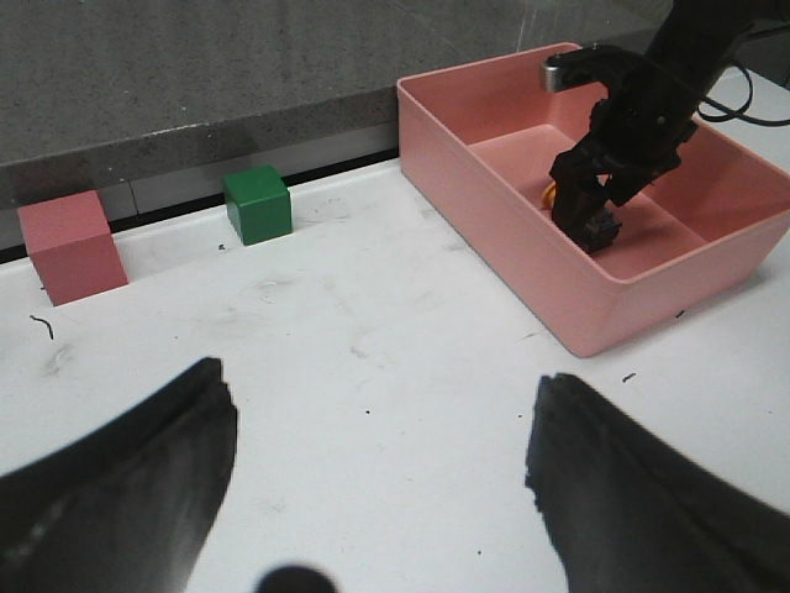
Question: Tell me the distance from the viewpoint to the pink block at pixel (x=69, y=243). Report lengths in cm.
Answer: 46.6 cm

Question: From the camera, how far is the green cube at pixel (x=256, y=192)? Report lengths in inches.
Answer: 21.4 in

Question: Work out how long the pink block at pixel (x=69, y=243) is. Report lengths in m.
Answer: 0.082 m

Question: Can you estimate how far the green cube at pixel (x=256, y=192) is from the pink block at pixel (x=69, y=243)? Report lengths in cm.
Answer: 15.4 cm

